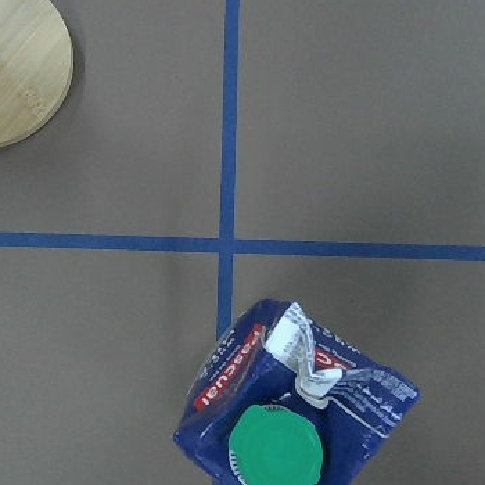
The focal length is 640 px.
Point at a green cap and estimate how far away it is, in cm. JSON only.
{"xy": [275, 444], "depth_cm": 22.6}
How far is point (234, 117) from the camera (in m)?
0.45
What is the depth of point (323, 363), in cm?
25.6
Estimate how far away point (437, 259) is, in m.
0.43
